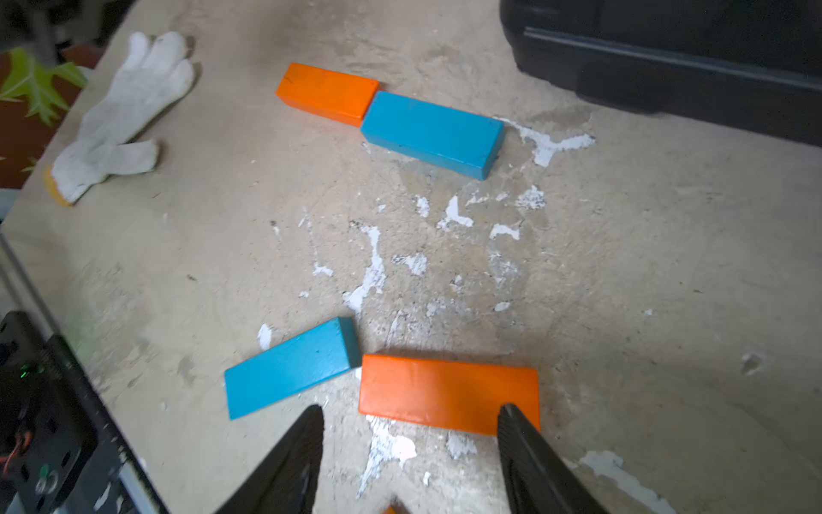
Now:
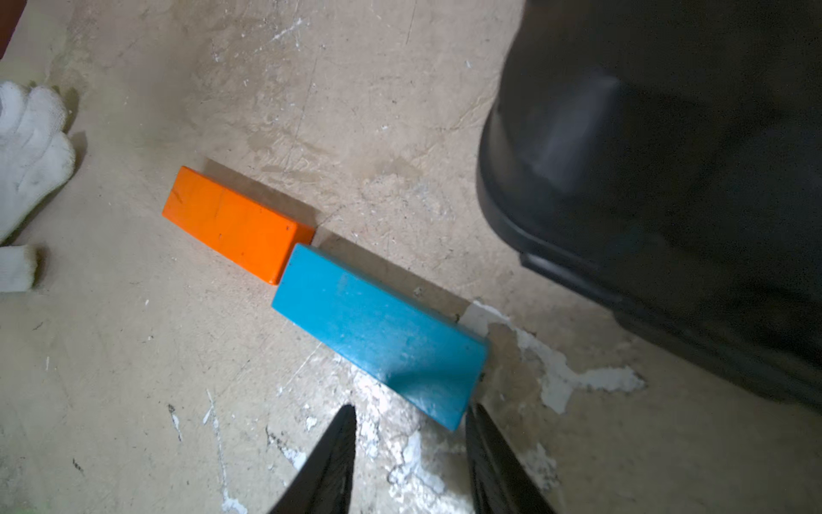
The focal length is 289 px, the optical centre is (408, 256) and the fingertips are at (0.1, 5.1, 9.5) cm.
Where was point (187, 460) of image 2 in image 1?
[286, 251]
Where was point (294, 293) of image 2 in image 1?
[377, 118]
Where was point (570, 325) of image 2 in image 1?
[552, 119]
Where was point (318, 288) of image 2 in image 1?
[394, 111]
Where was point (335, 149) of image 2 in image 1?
[400, 47]
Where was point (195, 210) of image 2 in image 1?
[302, 85]
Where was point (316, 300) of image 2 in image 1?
[392, 119]
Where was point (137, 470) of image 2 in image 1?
[244, 268]
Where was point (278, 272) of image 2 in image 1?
[364, 109]
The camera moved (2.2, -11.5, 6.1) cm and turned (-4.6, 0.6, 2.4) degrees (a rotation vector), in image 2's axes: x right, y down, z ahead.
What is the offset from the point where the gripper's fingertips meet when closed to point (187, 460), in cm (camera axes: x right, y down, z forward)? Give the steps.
In image 1: (286, 251)
Lens distortion: small
With the camera's turn undone = (286, 251) rotated by (4.6, -0.6, -2.4) degrees = (281, 233)
Shift in y = 233 - 460 = -227 px
Pixels from centre = 233 - 256 = -23 px
Depth = (focal length × move down - pixels from centre × move ahead) / shift = (289 × (-11.5) - (-23) × 6.1) / (-227) = (-3323.5 - (-140.3)) / (-227) = -3183.2 / (-227) = 14.0 cm
Right of the camera ≈ -10.7 cm
Down from the camera ≈ 9.2 cm
Offset = (right, down, depth) - fingertips = (-10.7, 9.2, 14.0) - (0.1, 5.1, 9.5) = (-10.8, 4.1, 4.5) cm
Between the fingers? no
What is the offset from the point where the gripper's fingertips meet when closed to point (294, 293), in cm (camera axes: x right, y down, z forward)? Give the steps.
In image 1: (377, 118)
Lens distortion: small
With the camera's turn undone = (377, 118) rotated by (4.6, -0.6, -2.4) degrees = (366, 90)
Shift in y = 90 - 293 = -203 px
Pixels from centre = 90 - 256 = -166 px
Depth = (focal length × move down - pixels from centre × move ahead) / shift = (289 × (-11.5) - (-166) × 6.1) / (-203) = (-3323.5 - (-1012.6)) / (-203) = -2310.9 / (-203) = 11.4 cm
Right of the camera = (x - centre x) × depth / focal length = (294 - 408) × 11.4 / 289 = -4.5 cm
Down from the camera = (y - centre y) × depth / focal length = (293 - 256) × 11.4 / 289 = 1.5 cm
Offset = (right, down, depth) - fingertips = (-4.5, 1.5, 11.4) - (0.1, 5.1, 9.5) = (-4.6, -3.6, 1.9) cm
Between the fingers? no
